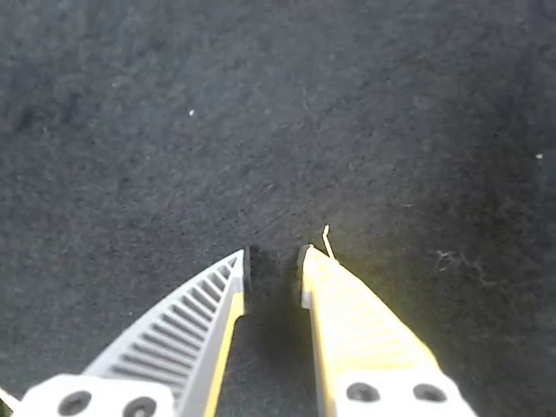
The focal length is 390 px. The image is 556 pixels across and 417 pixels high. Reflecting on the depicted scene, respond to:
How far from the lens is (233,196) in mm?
143

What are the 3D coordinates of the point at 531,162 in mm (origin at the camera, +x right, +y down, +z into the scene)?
(85, -16, 131)

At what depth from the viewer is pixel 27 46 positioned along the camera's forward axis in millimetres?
138

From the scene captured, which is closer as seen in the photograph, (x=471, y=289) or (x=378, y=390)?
(x=378, y=390)

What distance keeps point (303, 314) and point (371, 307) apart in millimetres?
57

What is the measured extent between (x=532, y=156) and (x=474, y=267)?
0.042 metres

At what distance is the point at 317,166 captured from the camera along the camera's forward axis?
138mm

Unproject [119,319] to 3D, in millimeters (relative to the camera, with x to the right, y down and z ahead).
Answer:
(-63, 44, 158)

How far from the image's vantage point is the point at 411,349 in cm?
8.4

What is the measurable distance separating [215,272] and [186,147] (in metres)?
0.050

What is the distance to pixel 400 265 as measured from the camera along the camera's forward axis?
0.469ft

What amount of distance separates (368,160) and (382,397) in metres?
0.083

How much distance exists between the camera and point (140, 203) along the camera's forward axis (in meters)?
0.147

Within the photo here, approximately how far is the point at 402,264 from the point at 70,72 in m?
0.137

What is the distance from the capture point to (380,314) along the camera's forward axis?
94 mm

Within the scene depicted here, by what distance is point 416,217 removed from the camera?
13.9cm

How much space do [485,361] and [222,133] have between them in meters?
0.129

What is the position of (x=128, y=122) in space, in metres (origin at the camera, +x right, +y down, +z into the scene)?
(-0.053, -0.031, 0.141)

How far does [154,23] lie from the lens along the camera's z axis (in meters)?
0.133

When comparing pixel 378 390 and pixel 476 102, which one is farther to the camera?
pixel 476 102

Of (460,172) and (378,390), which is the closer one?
(378,390)
